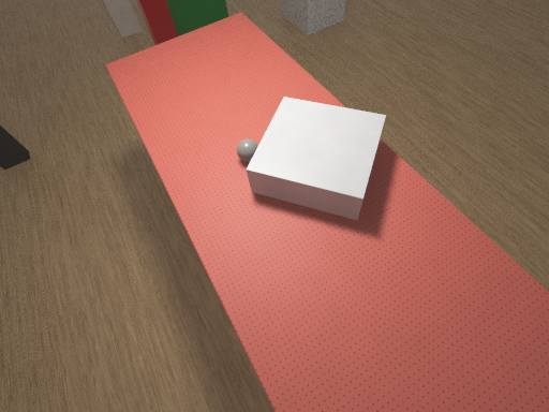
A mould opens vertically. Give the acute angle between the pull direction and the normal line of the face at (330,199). approximately 90°
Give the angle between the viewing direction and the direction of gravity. approximately 32°
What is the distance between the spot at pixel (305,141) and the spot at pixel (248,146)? approximately 14.3 centimetres
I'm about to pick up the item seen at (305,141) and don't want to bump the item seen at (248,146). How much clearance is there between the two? approximately 1.9 centimetres
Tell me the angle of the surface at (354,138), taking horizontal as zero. approximately 0°
